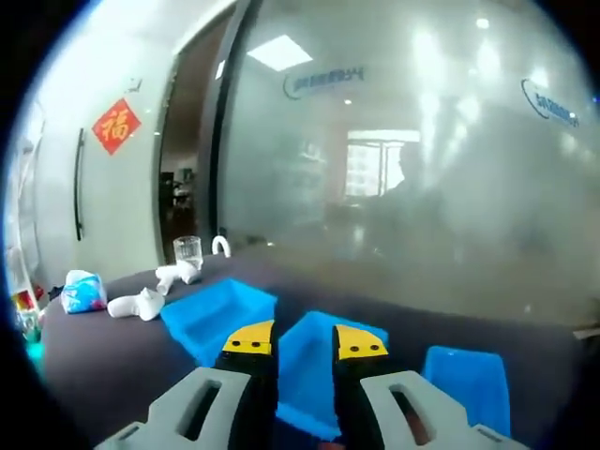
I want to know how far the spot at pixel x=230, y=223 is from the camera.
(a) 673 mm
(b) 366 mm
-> a
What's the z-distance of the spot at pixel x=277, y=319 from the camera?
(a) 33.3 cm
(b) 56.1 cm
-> a
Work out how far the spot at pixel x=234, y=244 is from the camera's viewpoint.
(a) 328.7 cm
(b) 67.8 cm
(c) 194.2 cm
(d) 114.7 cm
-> b
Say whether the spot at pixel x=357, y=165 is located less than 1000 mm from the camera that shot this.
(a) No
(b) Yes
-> b
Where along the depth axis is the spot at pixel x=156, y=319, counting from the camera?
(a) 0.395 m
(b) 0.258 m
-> b
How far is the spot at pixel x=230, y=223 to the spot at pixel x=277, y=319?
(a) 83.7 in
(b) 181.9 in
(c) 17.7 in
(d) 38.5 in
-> c
